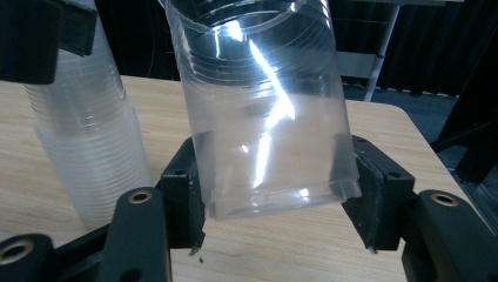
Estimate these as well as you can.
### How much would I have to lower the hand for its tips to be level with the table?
The drop is 123 millimeters.

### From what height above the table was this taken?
It's 191 millimeters up.

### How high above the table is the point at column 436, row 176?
Its height is 0 millimeters.

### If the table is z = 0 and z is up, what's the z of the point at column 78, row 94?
It's 122 millimeters up.

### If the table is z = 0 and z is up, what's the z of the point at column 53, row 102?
Its height is 118 millimeters.

